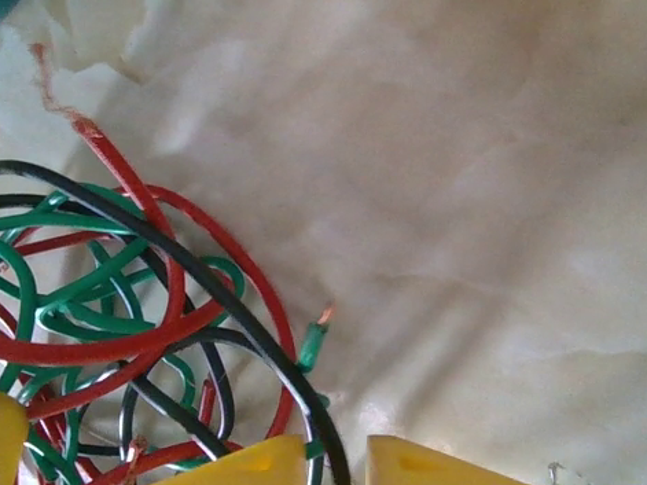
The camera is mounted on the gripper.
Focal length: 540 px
Taking depth into account, pixel <333, 279> and pixel <201, 193> are 1.6 in apart.
The distance from the camera to pixel <345, 183> comes out to 4.6 in.
The camera sees pixel <201, 193> at a depth of 5.3 in.
From the viewpoint of this photo, pixel <6, 448> is 4.0 in away.
Pixel <182, 304> sits 4.3 in from the camera.
Seen from the camera, pixel <445, 87> lies at a depth of 4.1 in.
Pixel <374, 33> sits 4.4 in from the camera.
